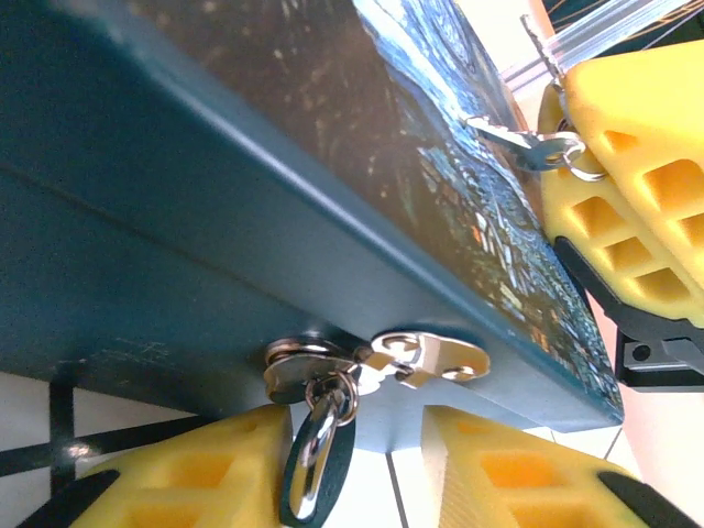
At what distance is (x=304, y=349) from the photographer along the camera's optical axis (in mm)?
69

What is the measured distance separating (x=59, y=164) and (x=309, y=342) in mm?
43

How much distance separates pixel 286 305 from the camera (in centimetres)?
6.1

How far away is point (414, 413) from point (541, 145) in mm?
70

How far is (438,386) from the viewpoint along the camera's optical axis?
9.1 cm

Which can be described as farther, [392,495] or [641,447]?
[641,447]

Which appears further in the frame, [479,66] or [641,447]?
[641,447]

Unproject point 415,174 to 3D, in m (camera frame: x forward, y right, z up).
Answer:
(0.056, 0.008, 0.012)

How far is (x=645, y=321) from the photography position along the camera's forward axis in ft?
0.38

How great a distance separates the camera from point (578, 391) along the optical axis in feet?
0.27

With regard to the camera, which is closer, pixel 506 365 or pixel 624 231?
pixel 506 365

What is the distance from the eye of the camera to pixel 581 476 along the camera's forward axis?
0.06 meters

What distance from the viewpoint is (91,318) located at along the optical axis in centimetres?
6.1

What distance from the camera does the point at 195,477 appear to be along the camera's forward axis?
71 mm

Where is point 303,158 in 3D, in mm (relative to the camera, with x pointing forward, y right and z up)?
(39, -4, 10)

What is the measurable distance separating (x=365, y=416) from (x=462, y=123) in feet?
0.23

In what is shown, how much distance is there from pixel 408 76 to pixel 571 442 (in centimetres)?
34.6

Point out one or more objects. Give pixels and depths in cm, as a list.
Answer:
- silvery hasp [429, 356]: 6.3 cm
